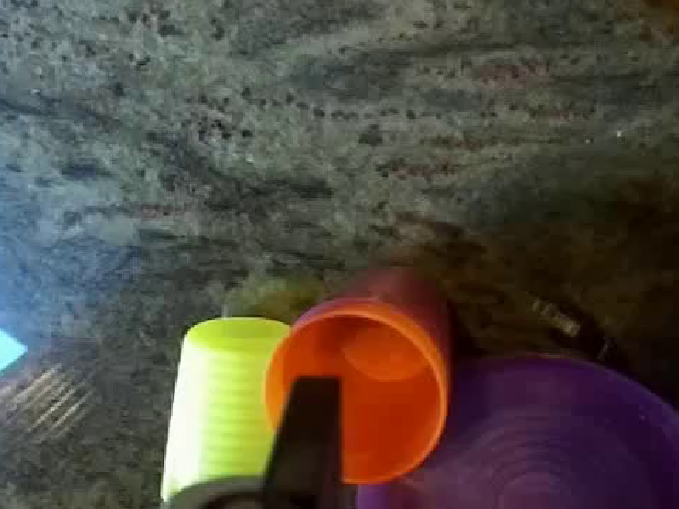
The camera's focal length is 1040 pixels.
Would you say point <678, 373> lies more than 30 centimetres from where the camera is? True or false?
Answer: true
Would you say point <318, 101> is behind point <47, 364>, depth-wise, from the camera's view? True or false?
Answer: false
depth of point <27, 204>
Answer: 54.8 centimetres
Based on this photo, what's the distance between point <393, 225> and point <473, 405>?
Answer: 9.8 centimetres
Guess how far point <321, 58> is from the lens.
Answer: 49.2 centimetres
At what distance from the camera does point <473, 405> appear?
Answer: 51.3 centimetres
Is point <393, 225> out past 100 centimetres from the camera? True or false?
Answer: false
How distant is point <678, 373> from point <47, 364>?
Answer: 33.3 centimetres
